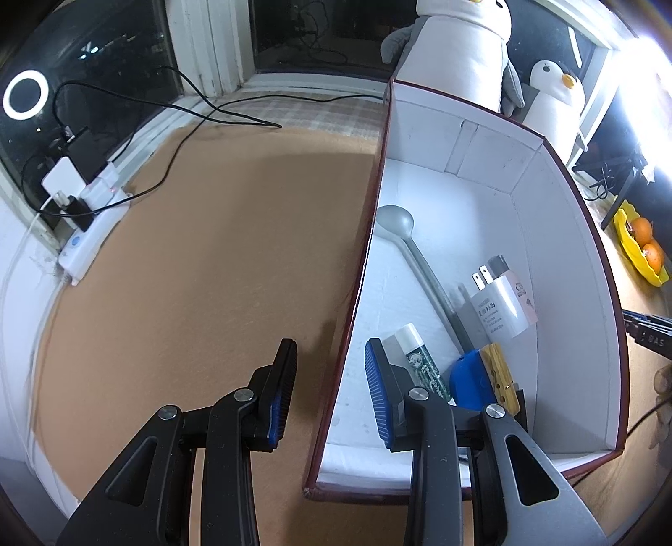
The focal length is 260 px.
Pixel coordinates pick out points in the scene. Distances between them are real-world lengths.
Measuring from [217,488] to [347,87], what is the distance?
520 millimetres

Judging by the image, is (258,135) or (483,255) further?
(258,135)

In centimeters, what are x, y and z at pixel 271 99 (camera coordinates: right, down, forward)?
(-10.7, -31.9, 36.8)

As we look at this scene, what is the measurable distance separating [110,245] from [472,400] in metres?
0.382

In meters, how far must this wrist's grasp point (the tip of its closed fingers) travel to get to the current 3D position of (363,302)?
0.070

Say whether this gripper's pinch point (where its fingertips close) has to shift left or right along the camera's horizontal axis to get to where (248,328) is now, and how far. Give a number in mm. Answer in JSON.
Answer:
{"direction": "left", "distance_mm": 62}

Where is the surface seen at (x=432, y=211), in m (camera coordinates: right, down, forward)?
(0.102, -0.069, 0.243)

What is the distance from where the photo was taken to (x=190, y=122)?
1.095ft

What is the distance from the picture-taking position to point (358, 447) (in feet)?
0.476

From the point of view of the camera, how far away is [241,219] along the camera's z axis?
231mm

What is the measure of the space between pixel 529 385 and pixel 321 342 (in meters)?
0.186

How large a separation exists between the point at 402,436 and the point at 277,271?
0.540ft

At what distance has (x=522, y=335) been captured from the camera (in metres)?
0.184

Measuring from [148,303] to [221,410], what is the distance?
0.176 metres

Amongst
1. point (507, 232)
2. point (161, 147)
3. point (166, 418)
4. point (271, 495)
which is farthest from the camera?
point (161, 147)

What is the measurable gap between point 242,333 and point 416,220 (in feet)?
0.609

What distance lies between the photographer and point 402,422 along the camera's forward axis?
7.0cm

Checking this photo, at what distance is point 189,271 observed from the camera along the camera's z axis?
8.02 inches

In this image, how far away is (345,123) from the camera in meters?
0.324

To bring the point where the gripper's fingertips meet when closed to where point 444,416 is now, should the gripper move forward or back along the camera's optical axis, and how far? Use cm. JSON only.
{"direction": "back", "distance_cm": 6.5}

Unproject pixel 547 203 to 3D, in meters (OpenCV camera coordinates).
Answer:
(0.223, -0.078, 0.189)

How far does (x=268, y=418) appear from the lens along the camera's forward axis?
70 mm

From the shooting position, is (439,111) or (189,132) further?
(189,132)

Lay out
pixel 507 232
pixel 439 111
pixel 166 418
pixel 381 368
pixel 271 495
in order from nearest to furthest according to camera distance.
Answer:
pixel 166 418, pixel 381 368, pixel 271 495, pixel 439 111, pixel 507 232

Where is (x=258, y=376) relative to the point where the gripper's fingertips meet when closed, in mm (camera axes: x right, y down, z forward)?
(-27, 2, -41)

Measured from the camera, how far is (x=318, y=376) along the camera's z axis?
0.557 feet

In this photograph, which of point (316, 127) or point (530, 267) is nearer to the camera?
point (530, 267)
